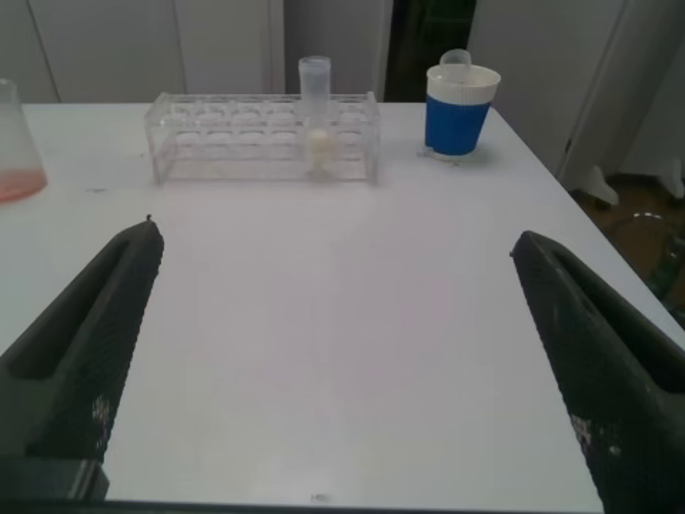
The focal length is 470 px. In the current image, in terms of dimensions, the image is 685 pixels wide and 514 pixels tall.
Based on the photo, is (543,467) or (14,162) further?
(14,162)

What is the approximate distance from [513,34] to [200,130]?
1305mm

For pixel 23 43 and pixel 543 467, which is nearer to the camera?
pixel 543 467

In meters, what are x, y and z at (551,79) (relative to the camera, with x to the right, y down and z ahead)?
(0.661, -0.565, 1.540)

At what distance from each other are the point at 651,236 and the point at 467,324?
1.637 m

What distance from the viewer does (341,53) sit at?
1.240 meters

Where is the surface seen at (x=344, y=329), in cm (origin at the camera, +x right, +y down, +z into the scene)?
(0.1, 5.2, 33.6)

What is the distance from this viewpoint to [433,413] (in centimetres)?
28.8

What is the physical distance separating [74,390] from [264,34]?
3.628ft

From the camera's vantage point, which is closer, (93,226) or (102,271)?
(102,271)

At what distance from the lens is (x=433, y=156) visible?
1.833 feet

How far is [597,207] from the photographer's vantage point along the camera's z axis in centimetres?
180.4

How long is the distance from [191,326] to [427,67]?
2.716 metres

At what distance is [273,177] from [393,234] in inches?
6.02

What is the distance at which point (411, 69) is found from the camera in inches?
108.56

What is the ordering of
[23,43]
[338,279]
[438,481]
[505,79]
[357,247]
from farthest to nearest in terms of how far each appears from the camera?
[505,79]
[23,43]
[357,247]
[338,279]
[438,481]

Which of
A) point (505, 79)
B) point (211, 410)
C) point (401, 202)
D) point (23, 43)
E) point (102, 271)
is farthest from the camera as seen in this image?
point (505, 79)

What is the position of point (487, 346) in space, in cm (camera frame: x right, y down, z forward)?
(10.0, 6.2, 33.2)

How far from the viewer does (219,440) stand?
0.264m

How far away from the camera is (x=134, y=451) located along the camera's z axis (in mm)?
255

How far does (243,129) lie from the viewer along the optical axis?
501 millimetres

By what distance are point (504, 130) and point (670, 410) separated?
1.981ft

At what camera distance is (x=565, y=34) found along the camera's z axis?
1.459 meters
